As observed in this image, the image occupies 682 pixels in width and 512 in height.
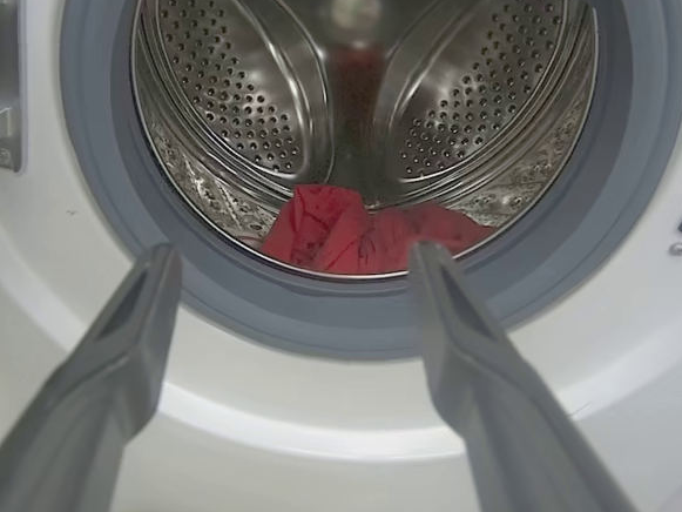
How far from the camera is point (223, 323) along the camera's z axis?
0.40 metres

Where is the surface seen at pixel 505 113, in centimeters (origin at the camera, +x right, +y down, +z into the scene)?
(20.5, -17.9, 73.6)

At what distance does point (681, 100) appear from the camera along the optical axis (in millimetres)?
310

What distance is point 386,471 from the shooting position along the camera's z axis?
17.64 inches

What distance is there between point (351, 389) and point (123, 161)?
22.6 cm

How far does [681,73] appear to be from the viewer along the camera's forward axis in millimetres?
302

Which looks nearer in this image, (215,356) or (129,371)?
(129,371)

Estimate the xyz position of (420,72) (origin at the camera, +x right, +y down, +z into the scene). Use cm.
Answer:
(9.4, -22.1, 69.6)

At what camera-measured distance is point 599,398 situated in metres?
0.40

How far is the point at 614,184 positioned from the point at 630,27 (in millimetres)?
88

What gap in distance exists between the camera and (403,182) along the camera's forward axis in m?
0.78

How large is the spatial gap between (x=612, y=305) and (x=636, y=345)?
0.04 m

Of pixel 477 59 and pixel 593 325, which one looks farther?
pixel 477 59

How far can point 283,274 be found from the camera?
1.534 ft

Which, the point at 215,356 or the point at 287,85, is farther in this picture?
the point at 287,85

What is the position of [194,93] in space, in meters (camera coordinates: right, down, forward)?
(-0.187, -0.205, 0.714)

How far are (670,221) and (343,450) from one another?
271 millimetres

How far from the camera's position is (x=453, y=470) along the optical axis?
0.45 meters

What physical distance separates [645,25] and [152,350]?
0.971 ft

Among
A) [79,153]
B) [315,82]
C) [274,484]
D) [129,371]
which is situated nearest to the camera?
[129,371]

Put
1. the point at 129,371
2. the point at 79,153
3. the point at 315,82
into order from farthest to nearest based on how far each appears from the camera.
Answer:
the point at 315,82 → the point at 79,153 → the point at 129,371

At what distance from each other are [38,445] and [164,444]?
1.327ft

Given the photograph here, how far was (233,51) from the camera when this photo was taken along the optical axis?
0.69 m
